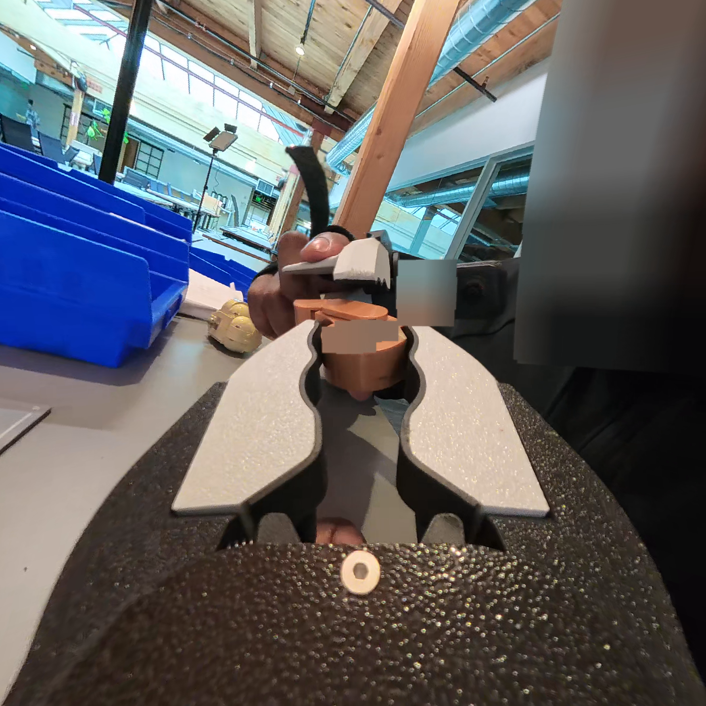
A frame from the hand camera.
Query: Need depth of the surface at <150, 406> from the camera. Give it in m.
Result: 0.262
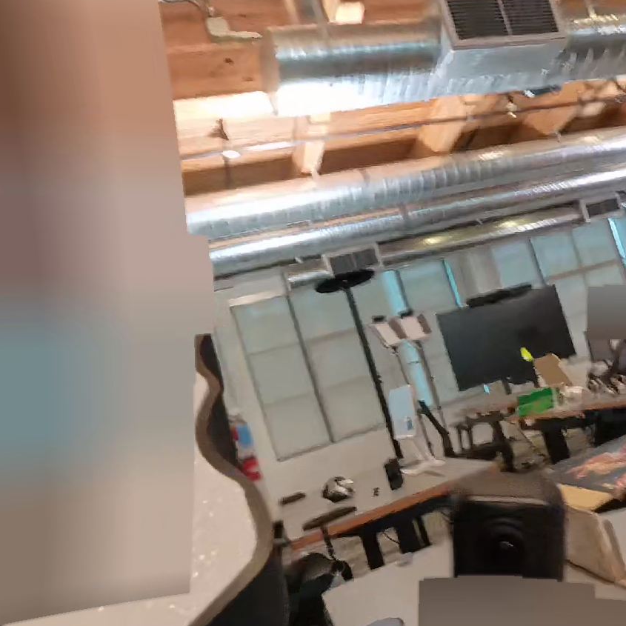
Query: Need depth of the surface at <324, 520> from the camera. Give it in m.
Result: 2.029
